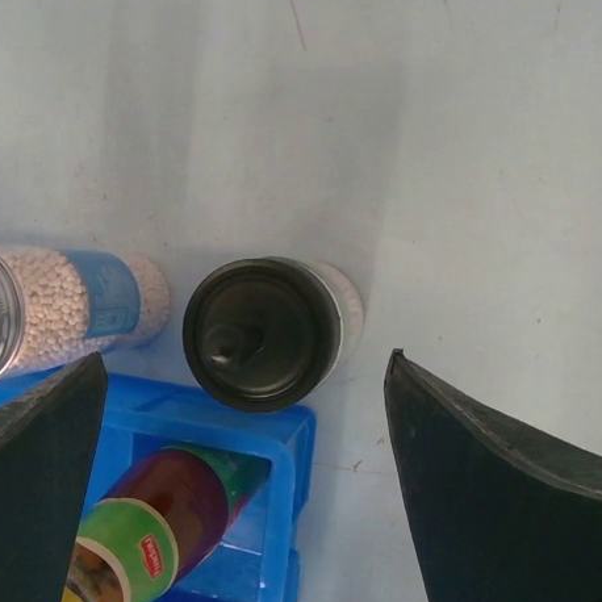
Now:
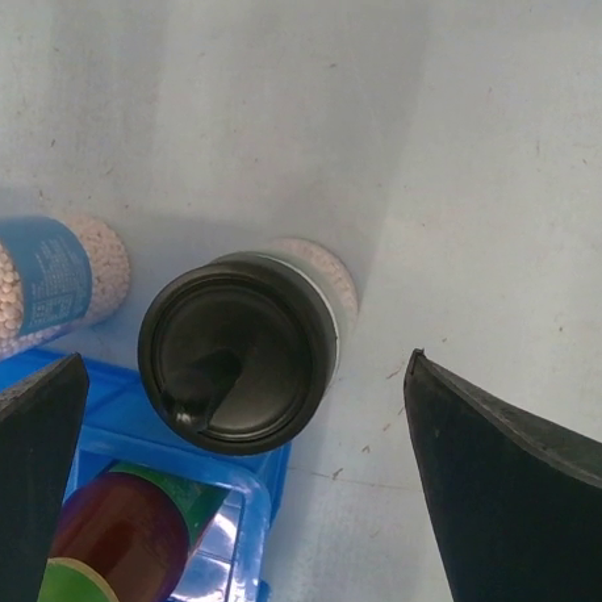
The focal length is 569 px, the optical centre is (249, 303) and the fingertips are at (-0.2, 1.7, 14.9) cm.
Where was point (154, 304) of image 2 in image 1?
[192, 296]
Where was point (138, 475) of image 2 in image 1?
[185, 450]
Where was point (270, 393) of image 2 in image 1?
[285, 361]
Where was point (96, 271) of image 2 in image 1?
[143, 293]
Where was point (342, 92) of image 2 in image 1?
[338, 140]
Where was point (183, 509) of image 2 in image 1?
[222, 477]
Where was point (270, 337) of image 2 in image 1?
[285, 316]
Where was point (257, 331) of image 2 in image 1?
[275, 311]
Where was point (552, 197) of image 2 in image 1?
[518, 211]
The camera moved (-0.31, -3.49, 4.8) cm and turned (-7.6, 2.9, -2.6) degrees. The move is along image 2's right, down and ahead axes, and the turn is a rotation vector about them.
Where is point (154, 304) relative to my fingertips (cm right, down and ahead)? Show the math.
Same point in image 1: (192, 296)
Lens distortion: small
Corrected for the turn = (192, 296) rotated by (7.6, -2.9, 2.6) degrees = (164, 216)
Shift in y = 216 - 304 = -88 px
Pixels from centre = 216 - 303 = -87 px
Depth = (focal length × move down - pixels from centre × move ahead) / shift = (569 × (-3.49) - (-87) × 4.8) / (-88) = (-1985.81 - (-417.6)) / (-88) = -1568.21 / (-88) = 17.8 cm
Right of the camera = (x - centre x) × depth / focal length = (154 - 249) × 17.8 / 569 = -3.0 cm
Down from the camera = (y - centre y) × depth / focal length = (304 - 303) × 17.8 / 569 = 0.0 cm
Offset = (right, down, depth) - fingertips = (-3.0, 0.0, 17.8) - (-0.2, 1.7, 14.9) = (-2.8, -1.7, 2.9) cm
Between the fingers? no
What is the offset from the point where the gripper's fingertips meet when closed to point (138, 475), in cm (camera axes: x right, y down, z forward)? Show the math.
Same point in image 1: (185, 450)
Lens distortion: small
Corrected for the turn = (185, 450) rotated by (7.6, -2.9, 2.6) degrees = (153, 369)
Shift in y = 369 - 475 = -106 px
Pixels from centre = 369 - 303 = 66 px
Depth = (focal length × move down - pixels from centre × move ahead) / shift = (569 × (-3.49) - 66 × 4.8) / (-106) = (-1985.81 - 316.8) / (-106) = -2302.61 / (-106) = 21.7 cm
Right of the camera = (x - centre x) × depth / focal length = (138 - 249) × 21.7 / 569 = -4.2 cm
Down from the camera = (y - centre y) × depth / focal length = (475 - 303) × 21.7 / 569 = 6.6 cm
Offset = (right, down, depth) - fingertips = (-4.2, 6.6, 21.7) - (-0.2, 1.7, 14.9) = (-4.0, 4.9, 6.8) cm
Between the fingers? no
